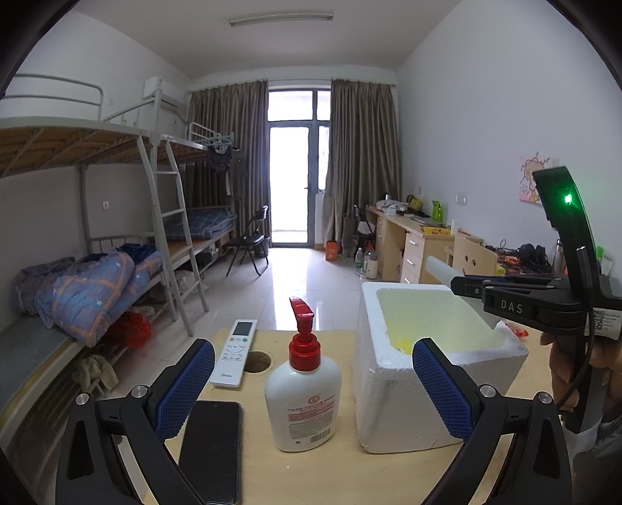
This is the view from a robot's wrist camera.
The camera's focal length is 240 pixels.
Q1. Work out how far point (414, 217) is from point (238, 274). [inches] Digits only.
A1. 81.6

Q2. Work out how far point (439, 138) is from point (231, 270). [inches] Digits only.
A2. 113.0

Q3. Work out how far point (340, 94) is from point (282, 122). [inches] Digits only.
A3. 39.8

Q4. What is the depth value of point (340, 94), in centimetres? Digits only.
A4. 288.1

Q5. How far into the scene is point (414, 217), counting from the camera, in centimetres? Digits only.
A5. 230.5

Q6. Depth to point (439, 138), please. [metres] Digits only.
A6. 2.034

